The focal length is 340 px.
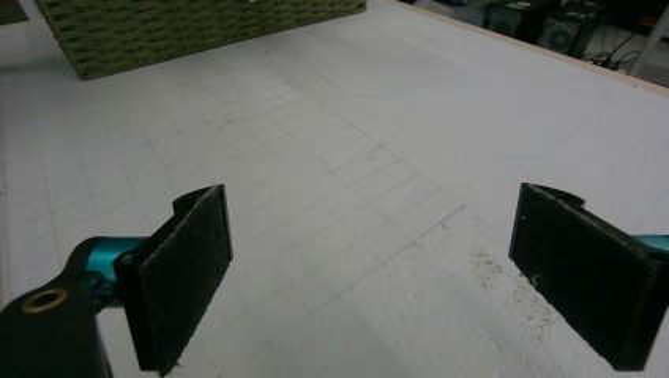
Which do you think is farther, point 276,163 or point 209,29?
point 209,29

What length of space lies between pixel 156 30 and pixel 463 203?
1.174 feet

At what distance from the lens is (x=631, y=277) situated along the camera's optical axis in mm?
63

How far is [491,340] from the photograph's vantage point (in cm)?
15.7

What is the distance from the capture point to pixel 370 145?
26.5 centimetres

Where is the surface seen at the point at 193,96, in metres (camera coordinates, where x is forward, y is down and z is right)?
(0.324, -0.087, -0.134)

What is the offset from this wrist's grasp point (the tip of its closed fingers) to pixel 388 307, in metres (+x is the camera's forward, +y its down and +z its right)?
(0.057, 0.053, 0.018)

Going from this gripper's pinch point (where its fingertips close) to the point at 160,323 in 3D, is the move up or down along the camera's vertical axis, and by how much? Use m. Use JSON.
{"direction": "down", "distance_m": 0.019}

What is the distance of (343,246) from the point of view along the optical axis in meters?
0.20

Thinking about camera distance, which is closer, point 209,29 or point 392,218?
point 392,218

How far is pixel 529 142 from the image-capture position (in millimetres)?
266

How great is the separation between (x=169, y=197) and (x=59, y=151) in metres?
0.12

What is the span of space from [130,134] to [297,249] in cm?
18.8

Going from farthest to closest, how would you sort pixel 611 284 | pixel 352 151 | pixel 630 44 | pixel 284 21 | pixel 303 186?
pixel 630 44
pixel 284 21
pixel 352 151
pixel 303 186
pixel 611 284

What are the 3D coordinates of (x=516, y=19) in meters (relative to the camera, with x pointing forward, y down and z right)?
(1.215, -0.604, 0.652)

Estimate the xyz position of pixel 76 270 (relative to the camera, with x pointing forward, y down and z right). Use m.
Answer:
(0.069, 0.017, -0.052)

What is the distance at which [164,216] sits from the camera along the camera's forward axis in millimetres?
216

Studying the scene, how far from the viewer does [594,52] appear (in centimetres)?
160.8

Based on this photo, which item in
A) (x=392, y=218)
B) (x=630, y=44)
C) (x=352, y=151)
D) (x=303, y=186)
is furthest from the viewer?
(x=630, y=44)

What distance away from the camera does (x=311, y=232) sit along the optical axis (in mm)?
205

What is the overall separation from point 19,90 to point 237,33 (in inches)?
9.03

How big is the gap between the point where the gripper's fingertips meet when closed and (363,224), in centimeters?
9.8

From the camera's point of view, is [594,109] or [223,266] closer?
[223,266]

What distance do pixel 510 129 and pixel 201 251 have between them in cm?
27.2

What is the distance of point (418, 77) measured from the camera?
13.69 inches

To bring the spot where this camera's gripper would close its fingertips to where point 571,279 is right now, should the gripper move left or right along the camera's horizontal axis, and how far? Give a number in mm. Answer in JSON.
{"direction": "right", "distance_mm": 45}

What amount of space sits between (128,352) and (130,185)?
12.2 centimetres
